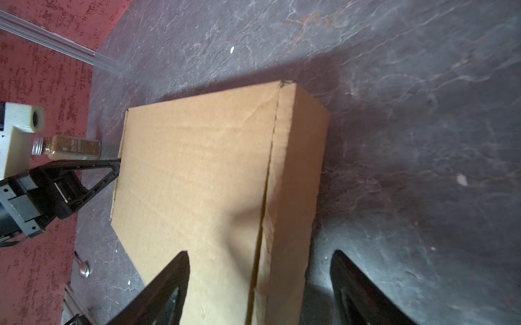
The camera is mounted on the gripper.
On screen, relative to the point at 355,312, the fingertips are higher.
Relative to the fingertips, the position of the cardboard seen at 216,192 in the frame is higher.
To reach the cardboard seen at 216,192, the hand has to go left.
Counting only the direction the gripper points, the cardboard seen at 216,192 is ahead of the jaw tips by 3.7 cm.
